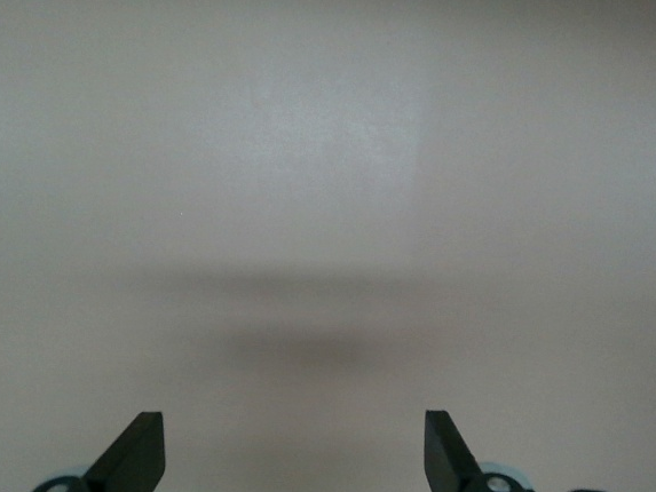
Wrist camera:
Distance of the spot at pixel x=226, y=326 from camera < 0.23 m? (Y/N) N
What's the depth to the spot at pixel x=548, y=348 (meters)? 0.554
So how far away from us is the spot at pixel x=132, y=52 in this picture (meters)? 0.496
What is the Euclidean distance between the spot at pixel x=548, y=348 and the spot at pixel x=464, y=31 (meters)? 0.395
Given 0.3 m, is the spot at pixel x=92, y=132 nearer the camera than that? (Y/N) N
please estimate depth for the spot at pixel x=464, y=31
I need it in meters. 0.506
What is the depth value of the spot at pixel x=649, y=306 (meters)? 0.552
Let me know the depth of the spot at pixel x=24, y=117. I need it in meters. 0.500
